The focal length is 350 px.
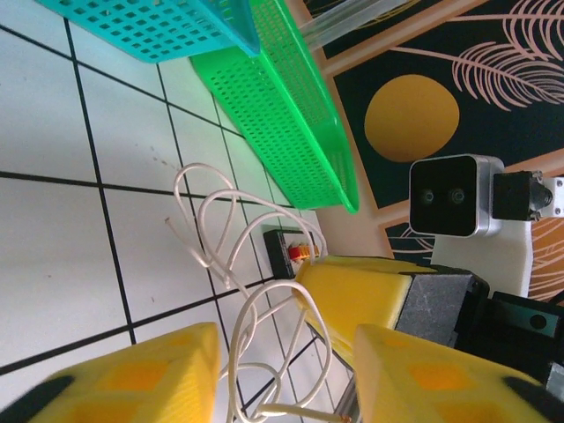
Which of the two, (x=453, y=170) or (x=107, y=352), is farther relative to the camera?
(x=107, y=352)

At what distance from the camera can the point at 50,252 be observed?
0.651 ft

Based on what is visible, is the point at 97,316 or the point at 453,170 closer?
the point at 453,170

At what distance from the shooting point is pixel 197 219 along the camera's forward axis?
330 millimetres

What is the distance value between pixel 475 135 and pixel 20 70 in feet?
2.257

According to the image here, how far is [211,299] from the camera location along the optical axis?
1.037 feet

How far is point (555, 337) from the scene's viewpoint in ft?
0.443

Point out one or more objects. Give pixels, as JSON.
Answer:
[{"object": "cable", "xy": [249, 295]}]

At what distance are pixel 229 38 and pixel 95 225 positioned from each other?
17.6 centimetres

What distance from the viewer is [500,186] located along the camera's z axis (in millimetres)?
165

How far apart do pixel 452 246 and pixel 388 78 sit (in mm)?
618

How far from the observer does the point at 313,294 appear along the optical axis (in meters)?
0.132

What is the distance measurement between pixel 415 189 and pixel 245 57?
274mm

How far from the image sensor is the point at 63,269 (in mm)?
202

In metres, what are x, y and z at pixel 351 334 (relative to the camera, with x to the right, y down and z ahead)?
(0.025, 0.043, 0.124)

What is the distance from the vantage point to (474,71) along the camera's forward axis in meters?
0.654

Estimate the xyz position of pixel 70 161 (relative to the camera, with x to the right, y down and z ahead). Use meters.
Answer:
(-0.139, -0.034, 0.229)

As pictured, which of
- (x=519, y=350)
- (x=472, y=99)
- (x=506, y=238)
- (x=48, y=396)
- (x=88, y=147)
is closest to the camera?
(x=48, y=396)
